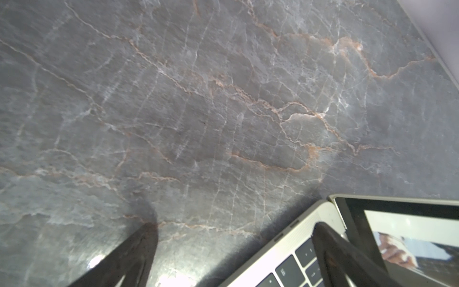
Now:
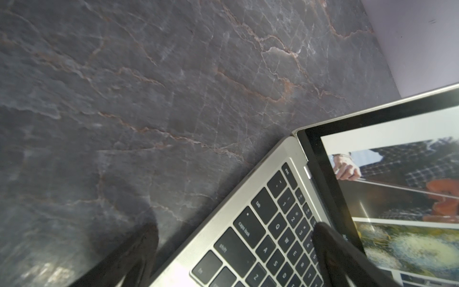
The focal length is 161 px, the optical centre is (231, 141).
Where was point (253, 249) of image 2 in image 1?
out of view
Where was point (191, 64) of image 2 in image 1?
[204, 154]
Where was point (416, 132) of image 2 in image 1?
out of view
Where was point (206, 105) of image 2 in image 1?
[221, 190]
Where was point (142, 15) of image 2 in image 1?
[157, 121]
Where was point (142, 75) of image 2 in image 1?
[159, 175]
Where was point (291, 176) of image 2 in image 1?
hidden
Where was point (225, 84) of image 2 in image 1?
[239, 165]
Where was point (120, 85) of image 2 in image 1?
[140, 188]
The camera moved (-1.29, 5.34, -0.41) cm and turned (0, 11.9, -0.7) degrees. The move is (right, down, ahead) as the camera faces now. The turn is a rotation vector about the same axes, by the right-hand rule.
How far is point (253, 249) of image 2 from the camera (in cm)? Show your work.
Match in image 1: out of view, so can't triangulate
Depth by eye ≈ 12.4 cm
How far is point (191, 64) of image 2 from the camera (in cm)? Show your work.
Match in image 1: (204, 154)
Lens distortion: small, but non-square pixels can throw off triangulation
Depth by eye ≈ 10.3 cm
